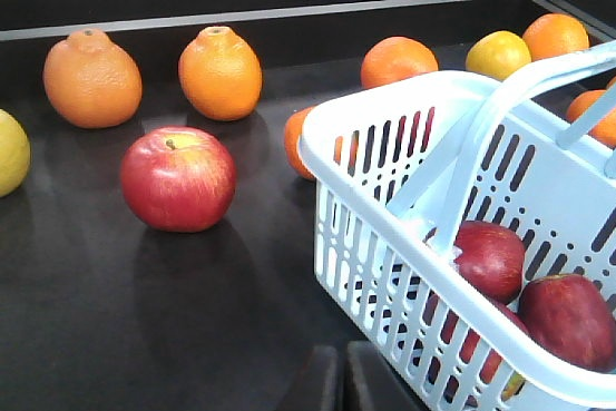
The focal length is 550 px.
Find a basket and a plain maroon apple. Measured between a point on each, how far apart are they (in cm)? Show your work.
Basket: at (409, 127), depth ≈ 46.0 cm
Plain maroon apple: at (179, 177), depth ≈ 45.0 cm
Offset across the image ≈ 19.3 cm
Depth offset = 46.0 - 45.0 = 1.0 cm
Straight-line distance = √(offset across the image² + depth offset²) = √(19.3² + 1.0²) = 19.3 cm
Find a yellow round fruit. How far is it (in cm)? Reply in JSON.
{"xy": [501, 52], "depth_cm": 72.2}
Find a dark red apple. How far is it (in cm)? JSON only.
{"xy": [491, 258], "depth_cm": 42.4}
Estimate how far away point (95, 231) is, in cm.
49.4
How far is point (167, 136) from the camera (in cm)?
47.3
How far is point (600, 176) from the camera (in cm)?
40.3
